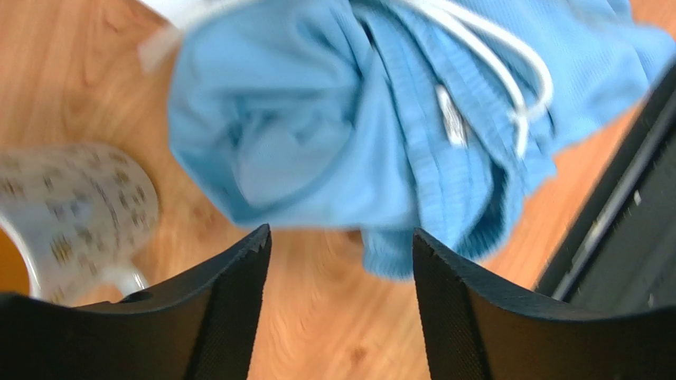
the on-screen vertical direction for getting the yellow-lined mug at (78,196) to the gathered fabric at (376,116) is up
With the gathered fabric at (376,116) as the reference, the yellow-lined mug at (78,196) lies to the left in the picture.
